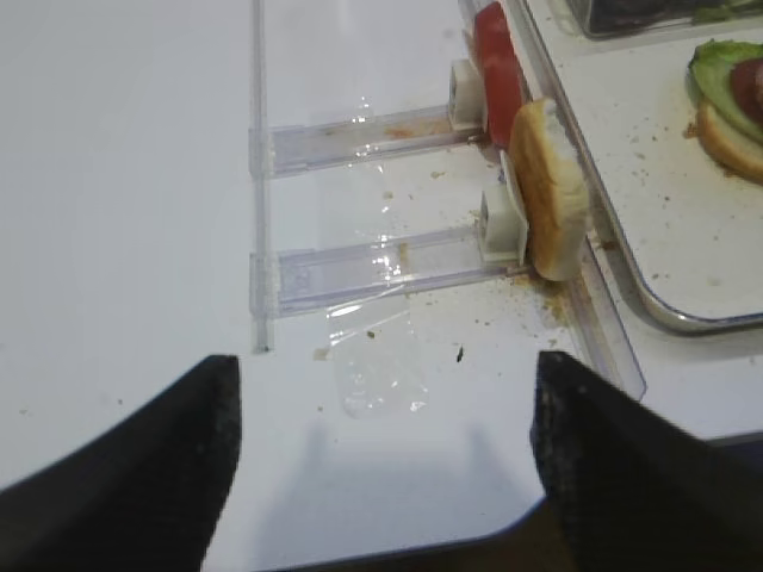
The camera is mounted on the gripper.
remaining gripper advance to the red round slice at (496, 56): 24 cm.
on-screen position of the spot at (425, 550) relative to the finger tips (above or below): Below.
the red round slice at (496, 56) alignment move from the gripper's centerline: 7 cm to the right / 6 cm up.
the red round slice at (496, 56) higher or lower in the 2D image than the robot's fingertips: Higher.
